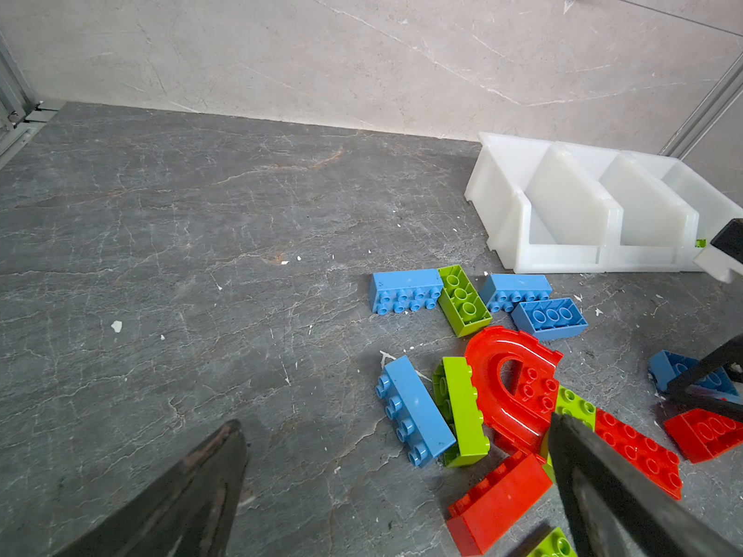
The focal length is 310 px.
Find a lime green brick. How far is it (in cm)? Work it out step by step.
Position in the image: (468, 316)
Edge pixels: (442, 308), (475, 290)
Apparent size = sqrt((475 - 442)**2 + (308 - 290)**2) = 38 px
True size ~ 3.8 cm
Distance from the camera = focal length * true size / apparent size = 310 * 3.8 / 38 = 31.0 cm
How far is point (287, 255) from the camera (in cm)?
31.1
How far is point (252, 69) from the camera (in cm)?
44.9
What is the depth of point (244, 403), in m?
0.219
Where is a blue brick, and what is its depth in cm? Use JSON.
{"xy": [422, 428], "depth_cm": 20.3}
